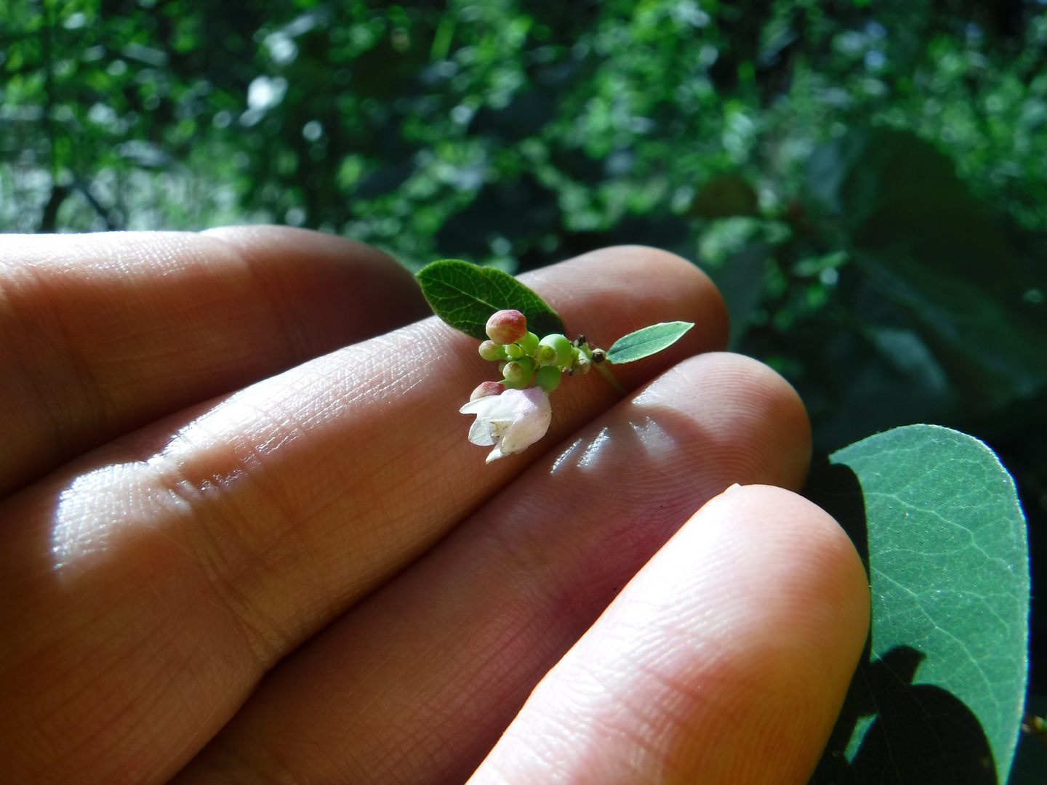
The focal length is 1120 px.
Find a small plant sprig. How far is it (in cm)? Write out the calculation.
Pixel: (523, 349)
Edge pixels: (422, 291), (623, 394)
Size in the image = √((623 - 422)² + (394 - 291)²) = 226 px
Real size ≈ 2.1 cm
Depth = focal length · real size / size in the image = 1120 · 2.1 / 226 = 10.4 cm
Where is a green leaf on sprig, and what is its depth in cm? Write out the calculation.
Pixel: (482, 297)
Edge pixels: (418, 280), (563, 320)
Size in the image = √((563 - 418)² + (320 - 280)²) = 150 px
Real size ≈ 1.4 cm
Depth = focal length · real size / size in the image = 1120 · 1.4 / 150 = 10.5 cm
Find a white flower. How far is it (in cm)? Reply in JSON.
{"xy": [509, 420], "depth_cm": 10.2}
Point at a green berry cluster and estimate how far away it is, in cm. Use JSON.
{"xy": [530, 353], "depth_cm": 10.6}
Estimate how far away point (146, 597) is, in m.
0.095
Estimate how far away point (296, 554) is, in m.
0.103
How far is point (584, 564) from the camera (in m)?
0.101
